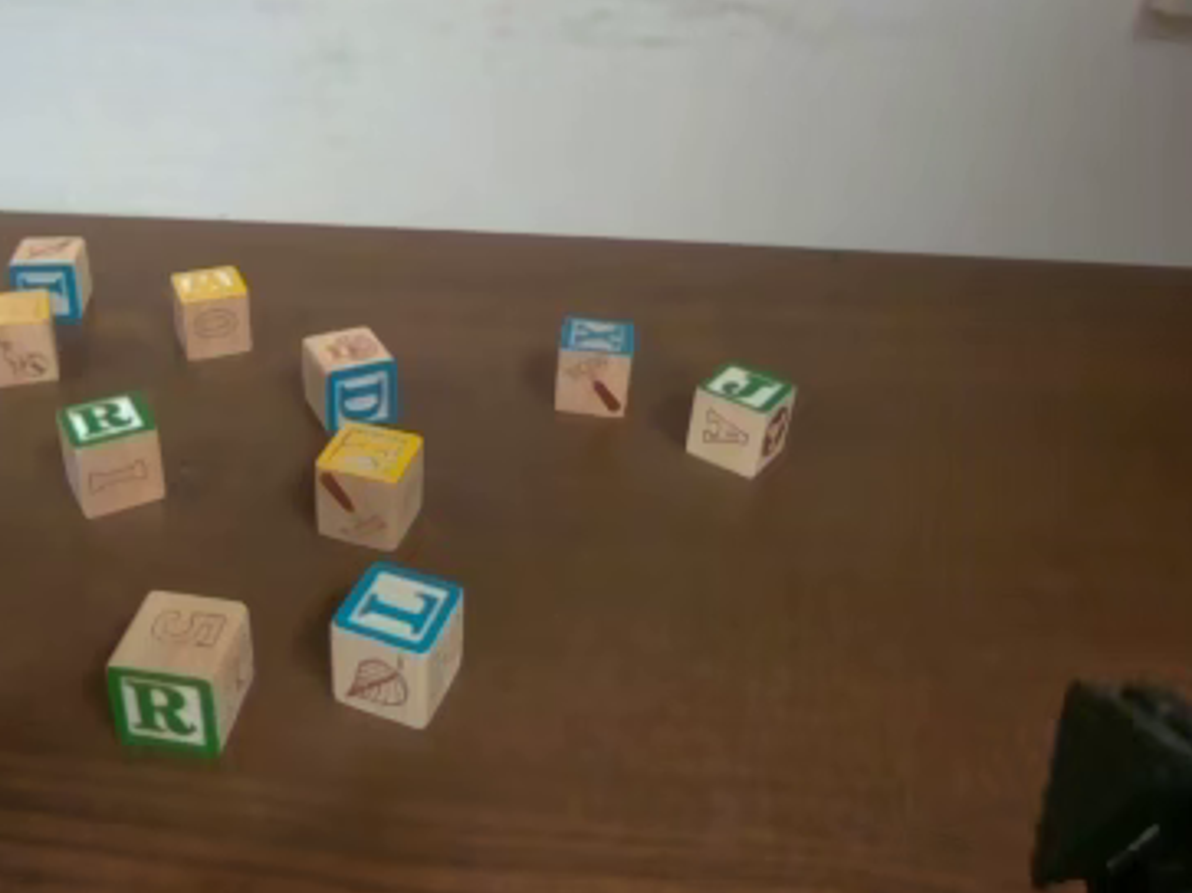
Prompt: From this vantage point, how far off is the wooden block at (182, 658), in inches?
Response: 11.3 in

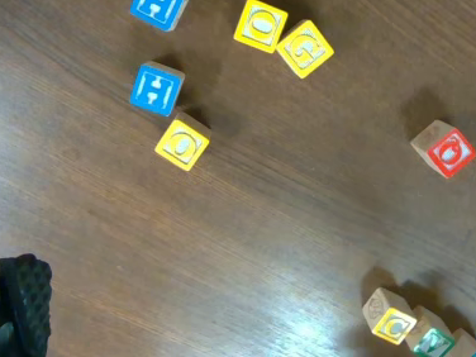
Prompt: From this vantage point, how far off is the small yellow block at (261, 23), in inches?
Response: 11.3 in

